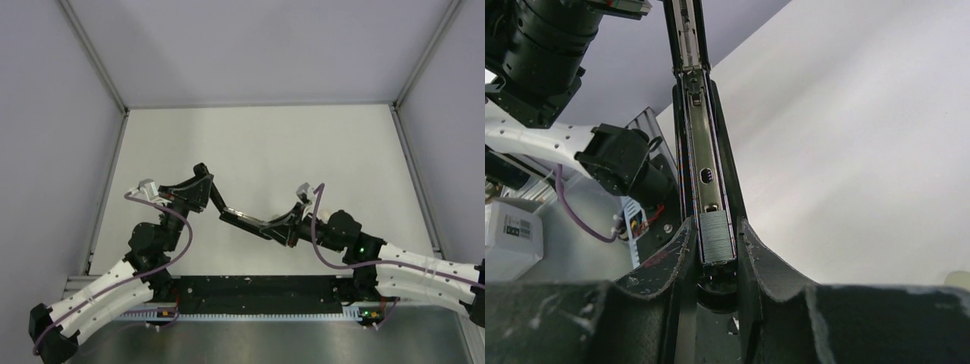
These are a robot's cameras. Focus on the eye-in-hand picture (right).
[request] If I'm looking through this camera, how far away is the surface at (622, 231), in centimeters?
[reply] Close to 52.4 cm.
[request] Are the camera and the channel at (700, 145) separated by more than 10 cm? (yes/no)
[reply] Yes.
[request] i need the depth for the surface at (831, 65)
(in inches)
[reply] About 18.3 in from the camera.
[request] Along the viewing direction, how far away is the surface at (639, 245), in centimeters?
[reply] 47.4 cm from the camera.
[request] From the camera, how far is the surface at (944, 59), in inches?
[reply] Somewhere near 14.3 in.
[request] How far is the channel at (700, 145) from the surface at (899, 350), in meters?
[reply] I get 0.129 m.
